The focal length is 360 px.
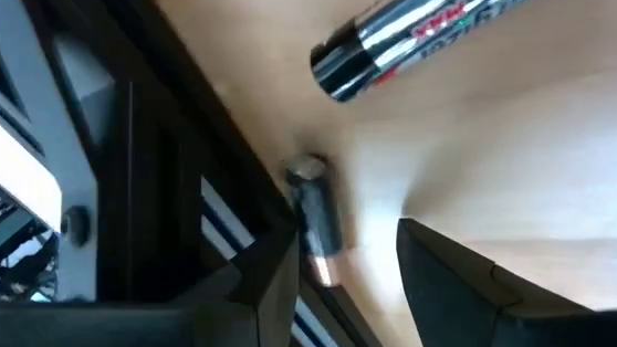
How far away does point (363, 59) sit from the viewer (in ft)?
0.240

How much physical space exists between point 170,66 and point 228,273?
62mm

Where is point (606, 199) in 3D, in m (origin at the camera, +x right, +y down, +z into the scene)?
(0.075, 0.007, 0.090)

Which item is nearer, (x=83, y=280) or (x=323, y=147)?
(x=83, y=280)

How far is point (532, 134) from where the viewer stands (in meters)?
0.087

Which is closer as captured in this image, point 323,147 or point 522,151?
point 522,151

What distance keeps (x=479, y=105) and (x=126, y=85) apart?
8.8 cm

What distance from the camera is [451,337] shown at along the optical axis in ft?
0.229

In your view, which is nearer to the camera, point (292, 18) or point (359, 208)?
point (292, 18)

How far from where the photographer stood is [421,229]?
0.093 meters

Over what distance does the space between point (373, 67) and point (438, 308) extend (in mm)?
52

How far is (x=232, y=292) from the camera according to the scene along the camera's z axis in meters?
0.062

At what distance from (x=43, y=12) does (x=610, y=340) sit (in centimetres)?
11.2

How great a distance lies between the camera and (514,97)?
0.082 meters

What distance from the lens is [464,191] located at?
105 mm

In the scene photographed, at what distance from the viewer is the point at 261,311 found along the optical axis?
61 millimetres

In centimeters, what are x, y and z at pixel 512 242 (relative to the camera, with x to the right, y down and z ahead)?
(6.3, 2.1, 11.1)
